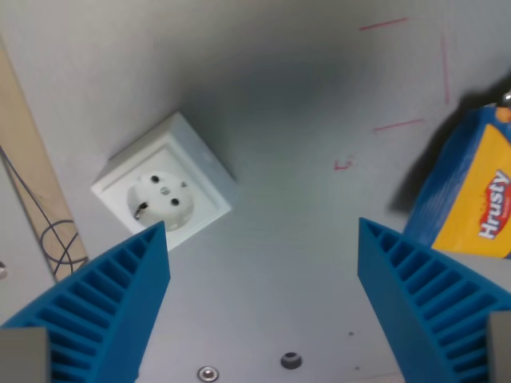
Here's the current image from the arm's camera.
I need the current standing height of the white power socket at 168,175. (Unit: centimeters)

Approximately 5.2 cm

